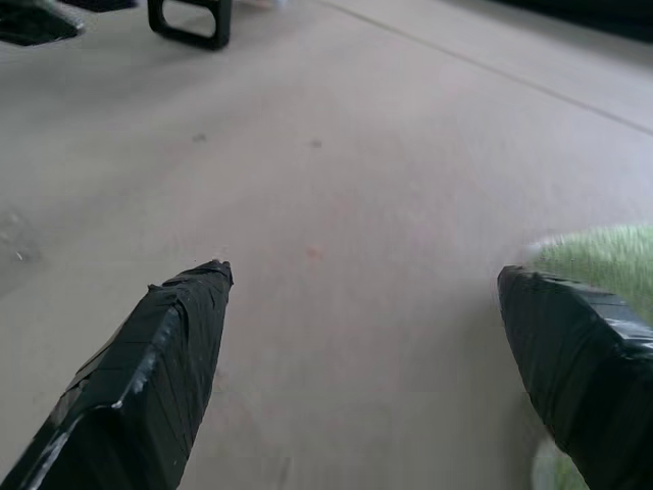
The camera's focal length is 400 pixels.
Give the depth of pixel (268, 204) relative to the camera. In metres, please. Approximately 0.195 metres.
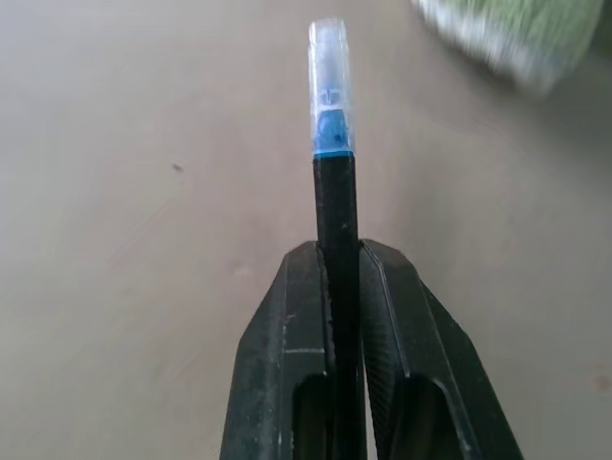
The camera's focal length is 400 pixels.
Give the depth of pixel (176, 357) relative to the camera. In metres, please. Approximately 0.104 metres.
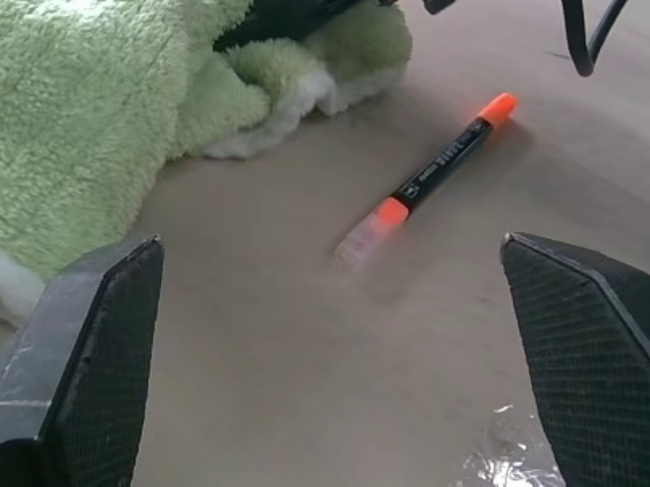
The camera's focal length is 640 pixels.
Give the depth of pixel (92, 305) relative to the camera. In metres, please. Approximately 0.071 metres.
